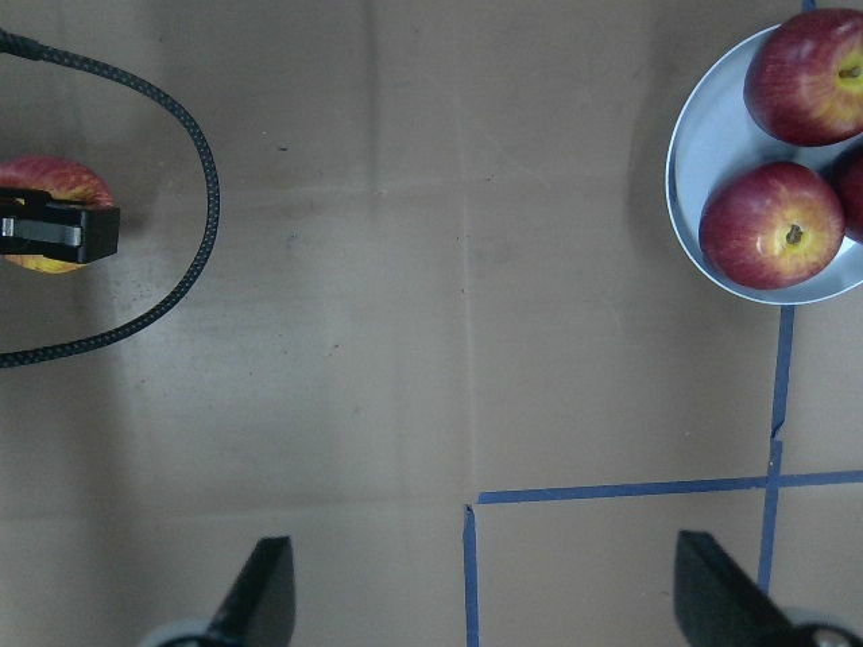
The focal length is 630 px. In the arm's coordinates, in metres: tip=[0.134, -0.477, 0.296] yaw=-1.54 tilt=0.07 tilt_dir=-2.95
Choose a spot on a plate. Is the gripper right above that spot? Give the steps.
Plate: at (718, 142)
Going straight down, the gripper lands at: (449, 335)
Offset right in the image ≈ 0.181 m
Offset up in the image ≈ 0.129 m
Image right, in the arm's axes = (cos(yaw), sin(yaw)) = (cos(-1.54), sin(-1.54)) = (0.031, -1.000)
Image up, in the arm's axes = (-sin(yaw), cos(yaw)) = (1.000, 0.031)
Move = offset right · image right + offset up · image up = 0.181 · (0.031, -1.000) + 0.129 · (1.000, 0.031) = (0.135, -0.177) m
Goal = tip + move = (0.134, -0.477) + (0.135, -0.177) = (0.269, -0.654) m
Distance to move = √(0.135² + (-0.177)²) = 0.223 m
Lined up (within 0.02 m)? 0.223 ≥ 0.02, so no
